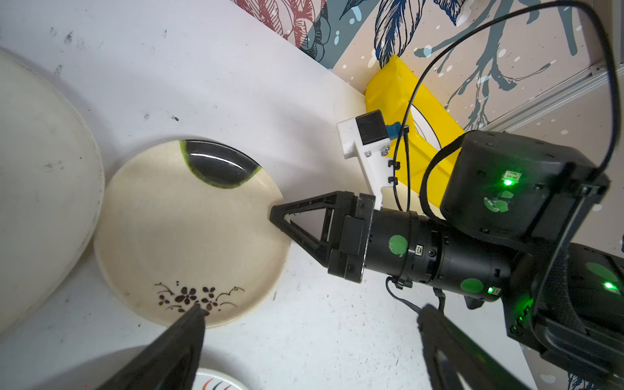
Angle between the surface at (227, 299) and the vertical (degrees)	58 deg
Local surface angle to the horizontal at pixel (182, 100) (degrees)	0 deg
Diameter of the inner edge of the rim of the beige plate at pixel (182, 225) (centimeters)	13.7 centimeters
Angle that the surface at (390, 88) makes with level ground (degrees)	77 deg
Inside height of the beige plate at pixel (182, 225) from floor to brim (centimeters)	1.7 centimeters
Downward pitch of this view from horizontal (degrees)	44 deg
